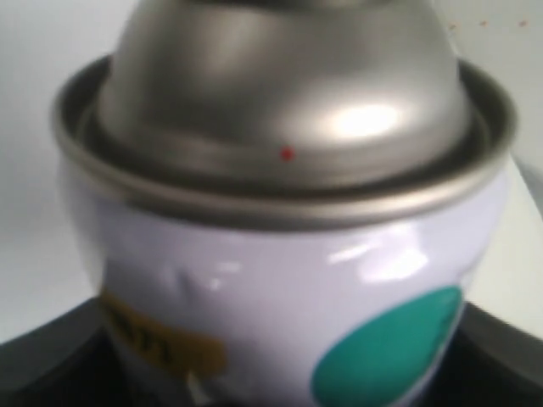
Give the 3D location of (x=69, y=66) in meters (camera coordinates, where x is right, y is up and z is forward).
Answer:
(-0.111, 0.066, 0.232)

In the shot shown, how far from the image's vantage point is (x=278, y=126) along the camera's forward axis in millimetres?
195

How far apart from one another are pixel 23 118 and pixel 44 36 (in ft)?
0.158

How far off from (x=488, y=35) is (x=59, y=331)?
1.377 ft

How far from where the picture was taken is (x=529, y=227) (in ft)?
1.324

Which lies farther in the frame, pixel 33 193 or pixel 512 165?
pixel 512 165

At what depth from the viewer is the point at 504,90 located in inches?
15.62

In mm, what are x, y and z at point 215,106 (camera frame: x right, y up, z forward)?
(-26, 38, 196)

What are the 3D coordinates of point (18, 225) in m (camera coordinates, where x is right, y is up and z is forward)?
(-0.123, -0.019, 0.206)

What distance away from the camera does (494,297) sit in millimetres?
361

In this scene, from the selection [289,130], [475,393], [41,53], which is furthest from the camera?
[41,53]

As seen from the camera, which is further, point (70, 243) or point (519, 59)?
point (519, 59)

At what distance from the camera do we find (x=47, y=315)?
0.205 meters

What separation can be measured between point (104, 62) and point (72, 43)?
0.019 m

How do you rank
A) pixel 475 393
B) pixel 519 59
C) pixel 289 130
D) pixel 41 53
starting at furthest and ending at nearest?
pixel 519 59 > pixel 41 53 > pixel 289 130 > pixel 475 393

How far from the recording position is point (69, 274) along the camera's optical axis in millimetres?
213

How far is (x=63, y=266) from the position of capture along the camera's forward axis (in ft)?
0.696

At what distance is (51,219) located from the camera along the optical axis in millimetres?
213

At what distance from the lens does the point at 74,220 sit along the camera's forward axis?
213 mm

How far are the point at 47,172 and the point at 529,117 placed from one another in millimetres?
400

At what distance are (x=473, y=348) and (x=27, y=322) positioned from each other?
19.9 cm

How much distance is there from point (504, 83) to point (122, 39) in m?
0.339

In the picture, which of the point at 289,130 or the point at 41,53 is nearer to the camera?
the point at 289,130
